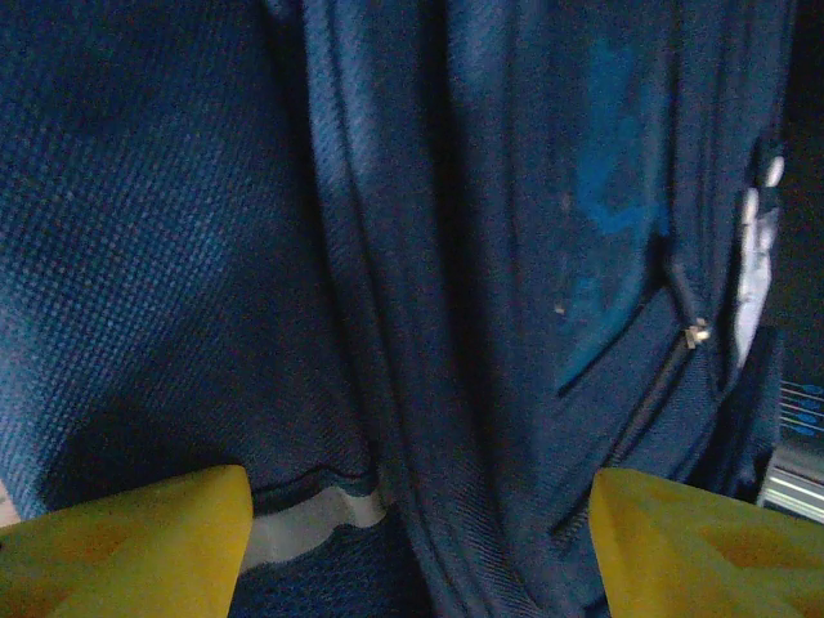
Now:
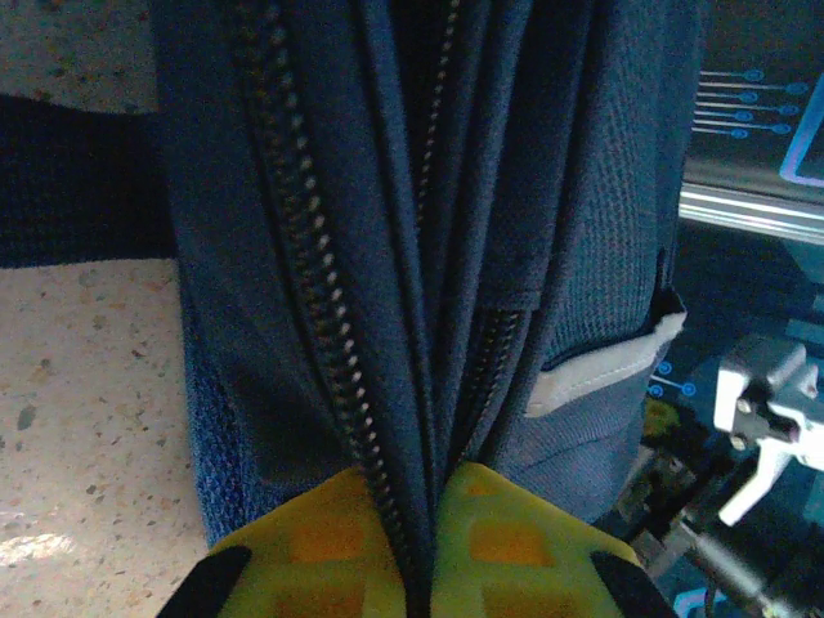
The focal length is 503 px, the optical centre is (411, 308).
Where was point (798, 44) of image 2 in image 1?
out of view
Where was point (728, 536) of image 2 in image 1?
out of view
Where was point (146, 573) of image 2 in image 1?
out of view
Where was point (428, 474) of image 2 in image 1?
on the gripper
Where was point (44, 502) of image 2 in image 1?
out of view
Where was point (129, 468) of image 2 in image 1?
out of view
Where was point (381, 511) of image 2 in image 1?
on the gripper
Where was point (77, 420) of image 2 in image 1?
out of view
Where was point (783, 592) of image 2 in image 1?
out of view
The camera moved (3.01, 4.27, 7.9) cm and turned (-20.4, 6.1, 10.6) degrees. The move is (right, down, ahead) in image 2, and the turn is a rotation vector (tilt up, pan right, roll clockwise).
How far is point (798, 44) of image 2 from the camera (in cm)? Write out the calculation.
In image 1: out of view, so can't triangulate
Estimated depth ≈ 44.6 cm
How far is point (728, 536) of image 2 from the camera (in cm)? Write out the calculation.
In image 1: out of view, so can't triangulate
Estimated depth ≈ 24.3 cm
